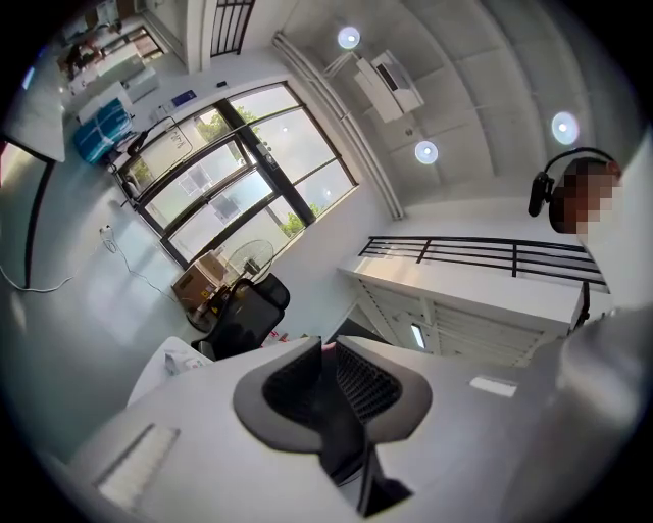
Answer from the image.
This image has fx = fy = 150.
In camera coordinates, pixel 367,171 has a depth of three hundred sixty-six centimetres.
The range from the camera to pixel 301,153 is three hundred twelve centimetres.
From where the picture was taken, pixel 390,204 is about three hundred ninety-five centimetres away.
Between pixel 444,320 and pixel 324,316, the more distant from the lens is pixel 324,316.
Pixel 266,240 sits two hundred ninety-seven centimetres from the camera.
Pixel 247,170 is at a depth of two hundred sixty centimetres.
